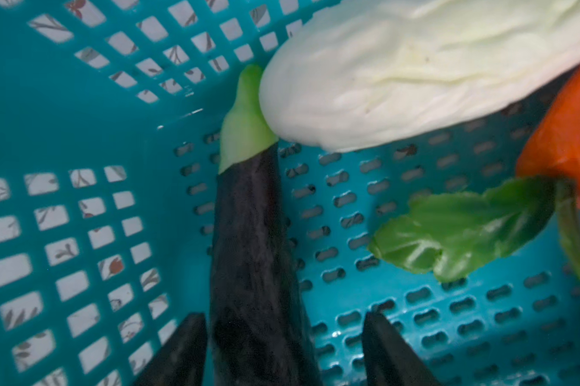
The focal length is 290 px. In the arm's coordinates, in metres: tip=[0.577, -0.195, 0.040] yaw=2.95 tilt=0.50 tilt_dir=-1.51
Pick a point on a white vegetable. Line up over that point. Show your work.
White vegetable: pixel (477, 28)
Where the gripper would land: (282, 329)
Offset right in the image ≈ 0.056 m
Offset up in the image ≈ 0.085 m
Image right, in the arm's axes = (cos(yaw), sin(yaw)) = (cos(2.95), sin(2.95)) = (-0.982, 0.190)
Image up, in the arm's axes = (-sin(yaw), cos(yaw)) = (-0.190, -0.982)
Move = offset right × image right + offset up × image up = 0.056 × (-0.982, 0.190) + 0.085 × (-0.190, -0.982) = (-0.071, -0.073) m
Goal = tip + move = (0.577, -0.195) + (-0.071, -0.073) = (0.506, -0.268) m
Length of the move = √((-0.071)² + (-0.073)²) = 0.102 m
Lined up already (within 0.02 m)? 0.102 ≥ 0.02, so no
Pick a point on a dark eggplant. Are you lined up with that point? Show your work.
Dark eggplant: pixel (248, 242)
Where the gripper would land: (282, 329)
Offset right in the image ≈ -0.011 m
Offset up in the image ≈ 0.026 m
Image right, in the arm's axes = (cos(yaw), sin(yaw)) = (cos(2.95), sin(2.95)) = (-0.982, 0.190)
Image up, in the arm's axes = (-sin(yaw), cos(yaw)) = (-0.190, -0.982)
Move = offset right × image right + offset up × image up = -0.011 × (-0.982, 0.190) + 0.026 × (-0.190, -0.982) = (0.006, -0.028) m
Goal = tip + move = (0.577, -0.195) + (0.006, -0.028) = (0.583, -0.223) m
Length of the move = √(0.006² + (-0.028)²) = 0.029 m
Lined up (within 0.02 m)? 0.029 ≥ 0.02, so no
